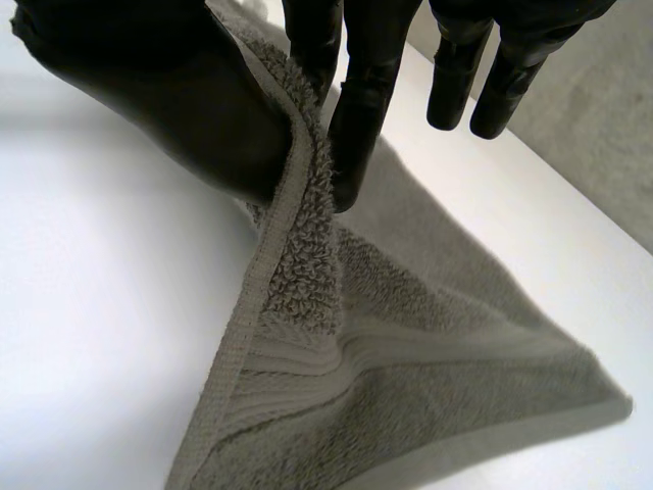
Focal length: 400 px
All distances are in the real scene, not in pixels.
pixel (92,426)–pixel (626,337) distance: 52.3cm
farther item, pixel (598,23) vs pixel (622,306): pixel (598,23)
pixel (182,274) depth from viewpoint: 32.4cm
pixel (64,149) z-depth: 37.2cm
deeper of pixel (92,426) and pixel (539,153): pixel (539,153)
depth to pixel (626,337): 44.5cm
